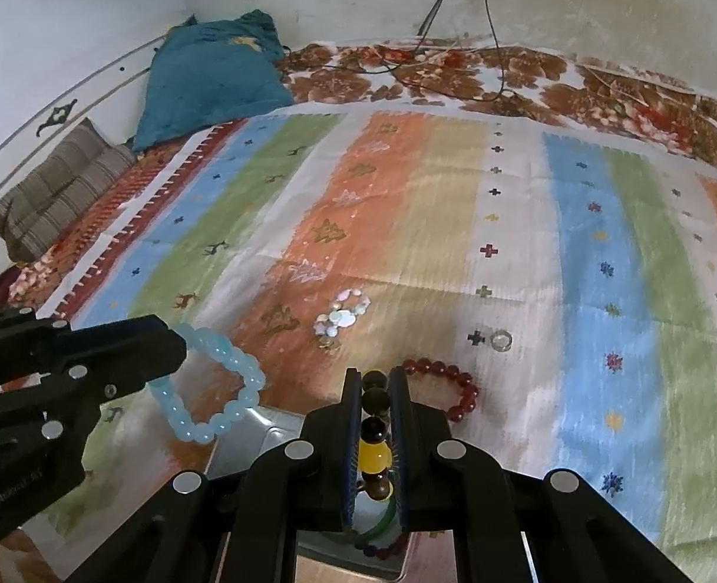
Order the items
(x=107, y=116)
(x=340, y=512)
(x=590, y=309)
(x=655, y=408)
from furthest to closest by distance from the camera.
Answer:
(x=107, y=116) → (x=590, y=309) → (x=655, y=408) → (x=340, y=512)

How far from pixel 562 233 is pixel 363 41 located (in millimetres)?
830

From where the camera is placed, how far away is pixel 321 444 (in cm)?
8.5

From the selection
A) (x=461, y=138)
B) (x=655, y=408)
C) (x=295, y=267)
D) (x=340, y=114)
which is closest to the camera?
(x=655, y=408)

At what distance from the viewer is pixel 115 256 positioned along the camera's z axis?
0.490 meters

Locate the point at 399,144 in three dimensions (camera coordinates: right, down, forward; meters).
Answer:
(0.063, -0.237, 0.551)

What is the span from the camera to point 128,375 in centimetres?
10.7

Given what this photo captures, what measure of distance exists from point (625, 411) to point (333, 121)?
65.2 cm

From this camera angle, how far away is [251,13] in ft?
2.808

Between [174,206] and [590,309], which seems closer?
[590,309]

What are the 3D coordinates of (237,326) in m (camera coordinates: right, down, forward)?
(-0.125, 0.036, 0.361)

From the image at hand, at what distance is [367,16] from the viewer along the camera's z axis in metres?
0.803

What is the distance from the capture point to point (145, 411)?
304 millimetres

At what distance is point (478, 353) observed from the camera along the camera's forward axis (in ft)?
1.011

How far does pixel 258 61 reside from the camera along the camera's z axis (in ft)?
2.444

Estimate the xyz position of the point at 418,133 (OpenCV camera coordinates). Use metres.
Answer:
(0.098, -0.268, 0.568)

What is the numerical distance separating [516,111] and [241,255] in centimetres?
57.8

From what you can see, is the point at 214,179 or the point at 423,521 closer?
the point at 423,521

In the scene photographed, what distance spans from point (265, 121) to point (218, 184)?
22.8 cm

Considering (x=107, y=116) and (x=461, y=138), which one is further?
(x=107, y=116)

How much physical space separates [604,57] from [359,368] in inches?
38.10

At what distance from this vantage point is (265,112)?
0.726m

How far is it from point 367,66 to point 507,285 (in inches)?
28.13
